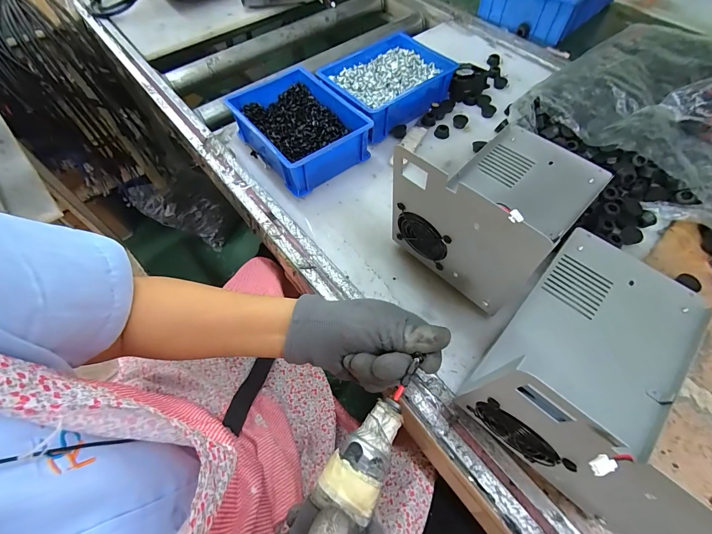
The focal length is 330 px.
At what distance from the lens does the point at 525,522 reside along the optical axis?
0.947ft

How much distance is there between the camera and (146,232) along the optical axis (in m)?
1.425

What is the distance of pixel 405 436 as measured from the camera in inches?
17.12

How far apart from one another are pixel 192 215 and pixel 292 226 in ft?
3.446

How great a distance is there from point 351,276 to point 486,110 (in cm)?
40.1

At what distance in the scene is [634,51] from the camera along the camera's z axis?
0.557 metres

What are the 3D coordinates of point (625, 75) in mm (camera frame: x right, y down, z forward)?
(426, -303, 525)

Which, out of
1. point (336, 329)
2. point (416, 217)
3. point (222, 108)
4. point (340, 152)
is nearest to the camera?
point (336, 329)

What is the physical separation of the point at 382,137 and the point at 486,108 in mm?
197

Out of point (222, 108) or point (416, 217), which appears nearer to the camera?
point (416, 217)

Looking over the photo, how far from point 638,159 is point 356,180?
0.399 m

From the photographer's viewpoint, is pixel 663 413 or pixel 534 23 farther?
pixel 534 23

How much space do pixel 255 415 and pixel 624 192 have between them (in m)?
0.564

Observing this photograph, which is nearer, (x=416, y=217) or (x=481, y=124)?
(x=416, y=217)

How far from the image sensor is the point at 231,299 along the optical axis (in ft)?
1.036

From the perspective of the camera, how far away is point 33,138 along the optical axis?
0.869 meters

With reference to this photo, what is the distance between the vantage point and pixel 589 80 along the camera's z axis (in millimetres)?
507

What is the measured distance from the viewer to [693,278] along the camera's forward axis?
39.0cm

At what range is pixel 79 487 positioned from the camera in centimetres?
16.2

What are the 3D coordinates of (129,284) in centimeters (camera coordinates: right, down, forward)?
(-20.3, 1.6, 29.7)

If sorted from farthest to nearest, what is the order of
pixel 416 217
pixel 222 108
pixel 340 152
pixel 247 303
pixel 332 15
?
pixel 332 15 → pixel 222 108 → pixel 340 152 → pixel 416 217 → pixel 247 303

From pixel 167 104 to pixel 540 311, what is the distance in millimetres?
689

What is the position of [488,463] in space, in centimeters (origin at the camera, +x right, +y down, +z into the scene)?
(12.5, 18.5, 31.3)
